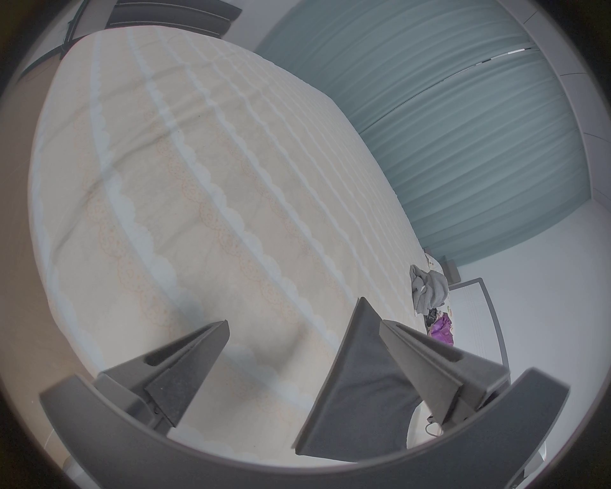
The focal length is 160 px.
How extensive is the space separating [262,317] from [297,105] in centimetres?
51.8

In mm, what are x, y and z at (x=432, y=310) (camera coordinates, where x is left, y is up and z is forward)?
(-562, -290, 580)

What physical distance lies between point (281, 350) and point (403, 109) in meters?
1.72

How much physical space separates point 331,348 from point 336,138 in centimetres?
59.4

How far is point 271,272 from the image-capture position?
15.6cm

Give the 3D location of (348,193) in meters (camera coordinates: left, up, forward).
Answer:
(-0.106, 0.122, 0.374)

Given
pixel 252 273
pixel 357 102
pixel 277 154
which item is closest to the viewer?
pixel 252 273

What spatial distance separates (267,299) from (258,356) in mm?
50

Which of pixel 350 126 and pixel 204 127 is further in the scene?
pixel 350 126

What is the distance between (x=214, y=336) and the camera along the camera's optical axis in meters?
0.07

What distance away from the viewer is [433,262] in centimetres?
116.4

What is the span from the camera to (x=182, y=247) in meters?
0.11

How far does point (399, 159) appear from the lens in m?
1.24

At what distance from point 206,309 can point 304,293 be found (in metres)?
0.10

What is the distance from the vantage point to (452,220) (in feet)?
4.06

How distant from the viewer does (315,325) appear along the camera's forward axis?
170 millimetres

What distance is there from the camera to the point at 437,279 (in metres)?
0.51

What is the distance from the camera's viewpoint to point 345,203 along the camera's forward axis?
333mm

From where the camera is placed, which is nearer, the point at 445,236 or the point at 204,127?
the point at 204,127

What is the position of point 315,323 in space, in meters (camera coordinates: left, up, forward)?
(-0.012, -0.087, 0.171)

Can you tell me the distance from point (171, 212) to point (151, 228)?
0.02m

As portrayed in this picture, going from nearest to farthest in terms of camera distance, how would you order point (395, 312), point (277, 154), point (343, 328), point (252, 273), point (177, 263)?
1. point (177, 263)
2. point (252, 273)
3. point (343, 328)
4. point (277, 154)
5. point (395, 312)
